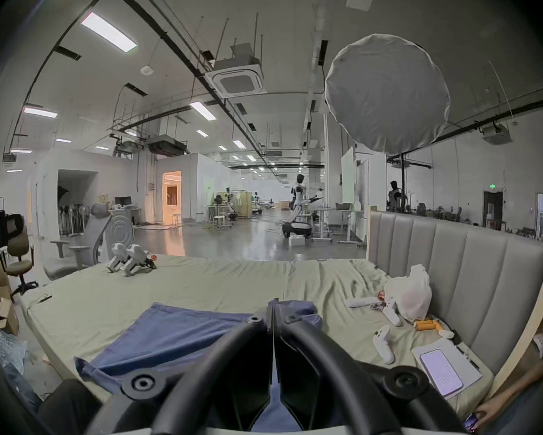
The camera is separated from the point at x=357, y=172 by 4.02 m.
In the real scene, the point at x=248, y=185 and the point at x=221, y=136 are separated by 2.66 m, point to point.
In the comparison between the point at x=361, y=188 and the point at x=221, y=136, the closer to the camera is the point at x=361, y=188.
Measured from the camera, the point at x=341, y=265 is 1.08 m away.
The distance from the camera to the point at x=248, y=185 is 8.17 m.
